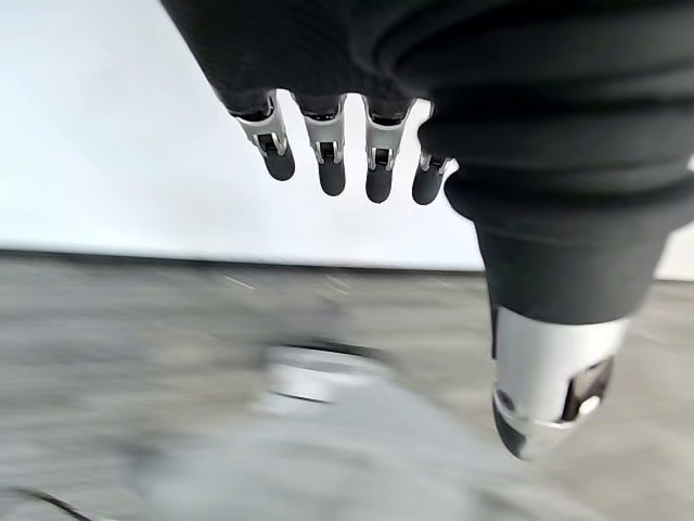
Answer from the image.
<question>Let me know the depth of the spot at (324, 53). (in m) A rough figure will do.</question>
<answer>I'd say 0.07 metres.</answer>
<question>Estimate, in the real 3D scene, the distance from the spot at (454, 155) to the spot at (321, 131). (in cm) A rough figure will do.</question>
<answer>It comes to 11 centimetres.</answer>
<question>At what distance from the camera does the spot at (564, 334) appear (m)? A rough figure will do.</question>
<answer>Roughly 0.06 metres from the viewpoint.</answer>
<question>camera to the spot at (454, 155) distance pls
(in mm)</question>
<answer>Close to 60 millimetres.</answer>
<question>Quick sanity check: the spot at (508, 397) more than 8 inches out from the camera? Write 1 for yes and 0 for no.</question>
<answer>0</answer>
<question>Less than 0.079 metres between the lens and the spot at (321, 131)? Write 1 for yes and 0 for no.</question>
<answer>0</answer>
